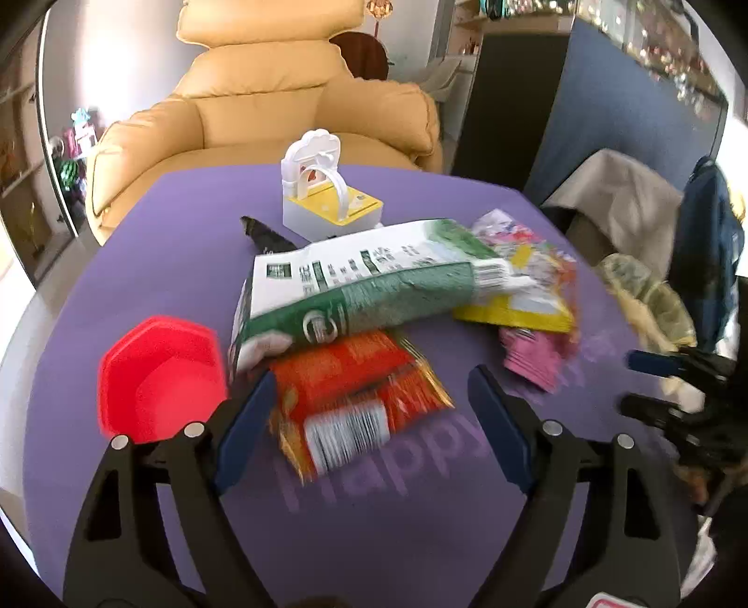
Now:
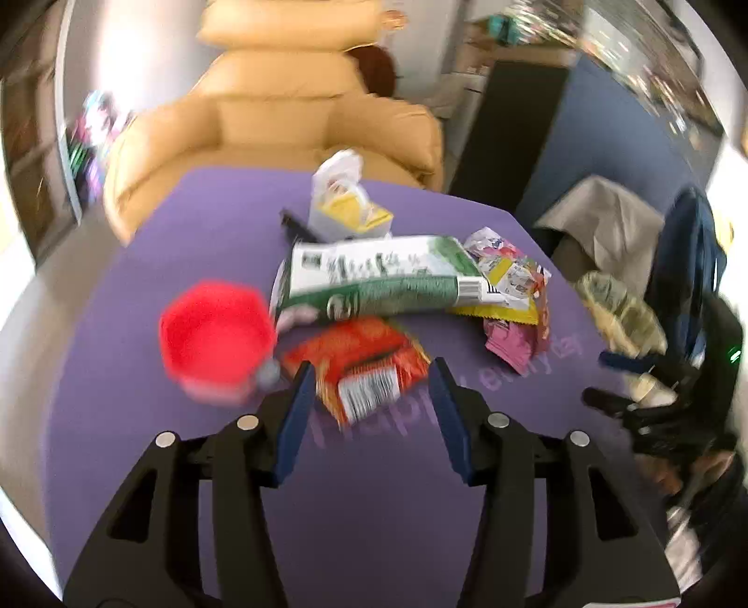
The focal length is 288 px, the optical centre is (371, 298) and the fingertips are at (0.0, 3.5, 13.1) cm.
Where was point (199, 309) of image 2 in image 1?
[138, 353]
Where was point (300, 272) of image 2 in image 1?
[264, 288]
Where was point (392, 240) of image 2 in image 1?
[379, 234]
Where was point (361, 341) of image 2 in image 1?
[344, 364]
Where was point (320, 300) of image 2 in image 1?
[292, 318]
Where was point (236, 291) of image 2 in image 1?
[184, 326]
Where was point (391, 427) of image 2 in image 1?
[385, 483]
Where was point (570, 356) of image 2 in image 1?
[601, 358]
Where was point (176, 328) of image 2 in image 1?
[113, 379]
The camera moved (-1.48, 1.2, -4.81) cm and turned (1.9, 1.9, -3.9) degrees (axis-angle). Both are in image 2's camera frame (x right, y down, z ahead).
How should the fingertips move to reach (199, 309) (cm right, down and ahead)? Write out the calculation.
Same point in image 1: (138, 353)
Lens distortion: too large to triangulate
Depth ≈ 14.8 cm
Right of the camera ≈ -10.1 cm
Down from the camera ≈ 0.6 cm
Offset = (right, down, depth) − fingertips = (-10.1, 0.6, 14.8) − (0.0, 3.5, 13.1) = (-10.1, -2.9, 1.7) cm
Is that point where the fingertips would close? no
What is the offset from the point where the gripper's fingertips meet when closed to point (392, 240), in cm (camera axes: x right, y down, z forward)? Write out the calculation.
Same point in image 1: (379, 234)
Lens distortion: small
Corrected for the turn = (379, 234) rotated by (-1.9, -1.9, 3.9) degrees = (373, 244)
Parallax in x = 373 − 392 = -19 px
Pixels from centre = 373 − 371 = 2 px
Depth = (focal length × move right − pixels from centre × move ahead) ÷ parallax = (288 × (-1.48) − 2 × (-4.81)) ÷ (-19) = (-426.24 − (-9.62)) ÷ (-19) = -416.62 ÷ (-19) = 21.9 cm
Right of the camera = (x − centre x) × depth ÷ focal length = (392 − 371) × 21.9 ÷ 288 = 1.6 cm
Down from the camera = (y − centre y) × depth ÷ focal length = (240 − 298) × 21.9 ÷ 288 = -4.4 cm
Offset = (right, down, depth) − fingertips = (1.6, -4.4, 21.9) − (0.0, 3.5, 13.1) = (1.6, -7.9, 8.8) cm
Is that point where the fingertips would close? no
